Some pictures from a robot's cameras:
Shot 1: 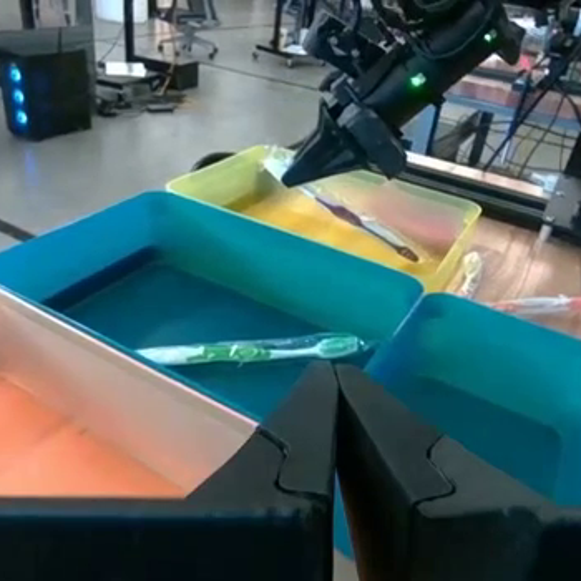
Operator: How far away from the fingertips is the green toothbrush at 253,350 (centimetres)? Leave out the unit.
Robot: 28
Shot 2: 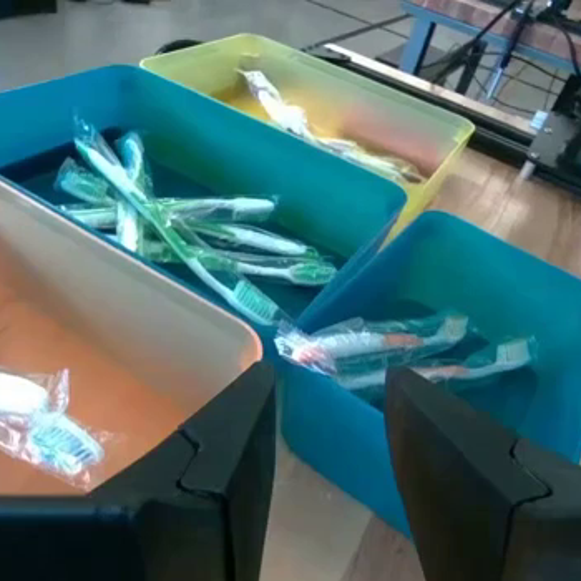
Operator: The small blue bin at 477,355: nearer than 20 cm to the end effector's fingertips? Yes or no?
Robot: No
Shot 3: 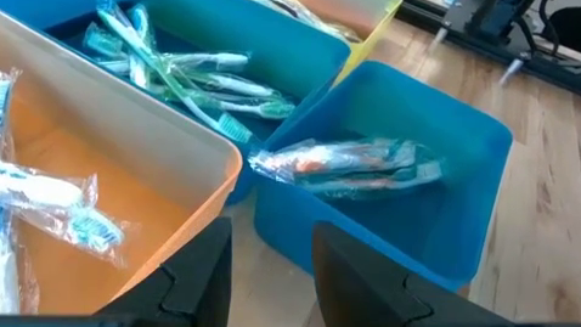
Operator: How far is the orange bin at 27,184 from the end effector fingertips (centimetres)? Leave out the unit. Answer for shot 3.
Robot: 16
